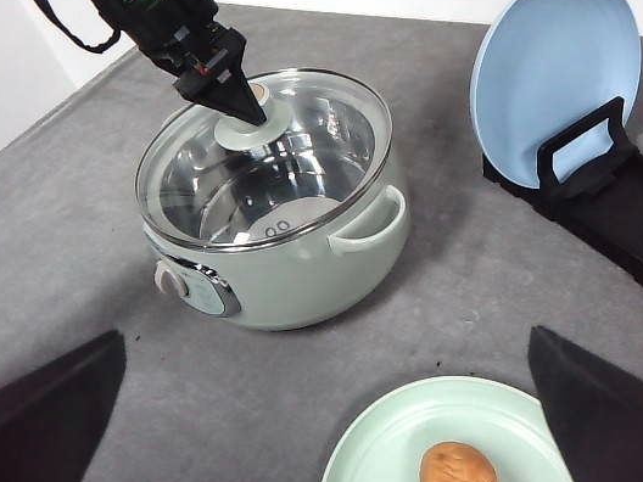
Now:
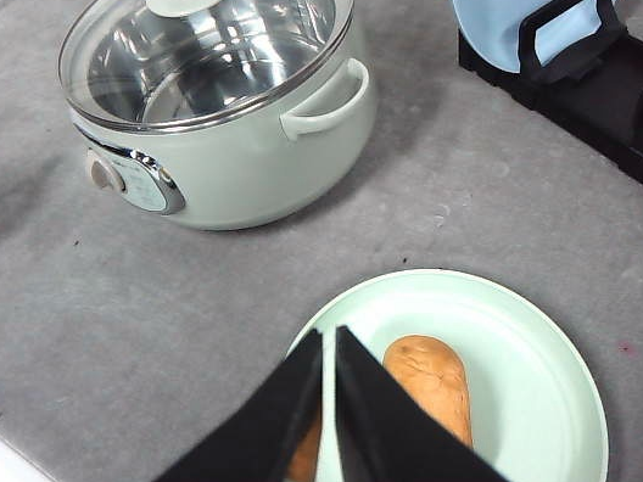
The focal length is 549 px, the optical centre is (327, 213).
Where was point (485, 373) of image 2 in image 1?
[516, 478]
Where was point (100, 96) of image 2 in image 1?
[166, 209]
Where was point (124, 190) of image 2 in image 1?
[187, 295]
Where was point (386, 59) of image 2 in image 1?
[416, 168]
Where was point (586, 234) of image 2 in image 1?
[607, 343]
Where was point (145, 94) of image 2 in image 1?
[202, 205]
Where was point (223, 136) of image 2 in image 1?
[278, 255]
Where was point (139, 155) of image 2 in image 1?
[204, 268]
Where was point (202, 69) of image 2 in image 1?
[252, 178]
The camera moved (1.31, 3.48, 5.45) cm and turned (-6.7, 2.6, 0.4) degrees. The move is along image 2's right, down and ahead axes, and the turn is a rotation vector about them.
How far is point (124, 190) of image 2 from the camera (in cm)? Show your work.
In image 1: (187, 295)
Lens distortion: small
Corrected for the turn = (187, 295) rotated by (6.7, -2.6, -0.4) degrees = (162, 232)
Disparity in y = 232 - 190 = 42 px
Pixels from centre = 232 - 213 = 19 px
Depth = (focal length * move down - pixels from centre * move ahead) / disparity = (549 * 3.48 - 19 * 5.45) / 42 = (1910.52 - 103.55) / 42 = 1806.97 / 42 = 43.0 cm
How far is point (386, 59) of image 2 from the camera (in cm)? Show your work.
In image 1: (416, 168)
Lens distortion: small
Corrected for the turn = (416, 168) rotated by (6.7, -2.6, -0.4) degrees = (391, 102)
Disparity in y = 102 - 59 = 43 px
Pixels from centre = 102 - 213 = -111 px
Depth = (focal length * move down - pixels from centre * move ahead) / disparity = (549 * 3.48 - (-111) * 5.45) / 43 = (1910.52 - (-604.95)) / 43 = 2515.47 / 43 = 58.5 cm
